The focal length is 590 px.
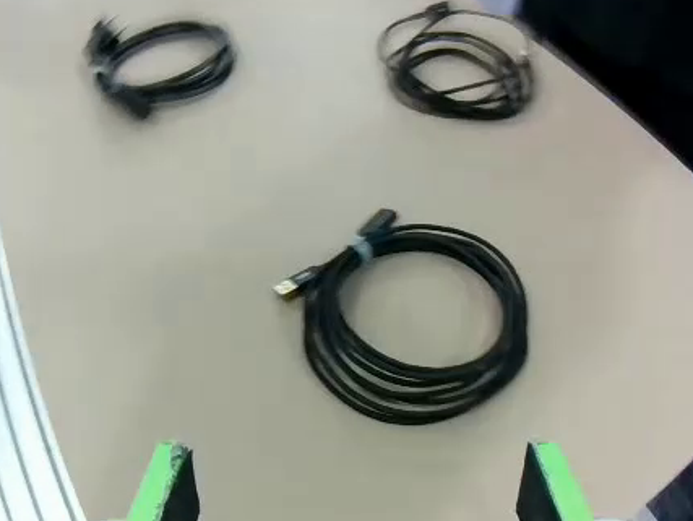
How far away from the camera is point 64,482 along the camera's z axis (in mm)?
444

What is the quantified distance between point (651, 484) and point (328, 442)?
21.7cm

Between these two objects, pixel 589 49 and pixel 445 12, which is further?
pixel 589 49

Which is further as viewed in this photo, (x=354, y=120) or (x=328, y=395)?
(x=354, y=120)

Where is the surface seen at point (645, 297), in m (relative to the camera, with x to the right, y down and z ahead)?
(0.236, 0.025, 0.422)

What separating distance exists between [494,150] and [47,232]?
391 millimetres

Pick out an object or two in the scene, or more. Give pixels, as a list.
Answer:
- cables [398,400]

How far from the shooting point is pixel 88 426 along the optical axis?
1.121 feet

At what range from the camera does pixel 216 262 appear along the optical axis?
425mm

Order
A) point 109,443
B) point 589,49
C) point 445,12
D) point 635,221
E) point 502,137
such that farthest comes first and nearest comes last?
point 589,49 → point 445,12 → point 502,137 → point 635,221 → point 109,443

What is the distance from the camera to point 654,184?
503 millimetres

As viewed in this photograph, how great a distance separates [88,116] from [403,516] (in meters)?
0.462

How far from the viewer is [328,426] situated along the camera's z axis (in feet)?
1.152

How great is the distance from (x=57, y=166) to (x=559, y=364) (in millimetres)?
451

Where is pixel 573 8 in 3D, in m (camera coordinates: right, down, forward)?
(0.309, -0.349, 0.714)

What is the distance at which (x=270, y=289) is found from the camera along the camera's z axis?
412 millimetres

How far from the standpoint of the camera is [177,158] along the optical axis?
0.491 meters

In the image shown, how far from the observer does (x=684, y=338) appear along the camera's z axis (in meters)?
0.401
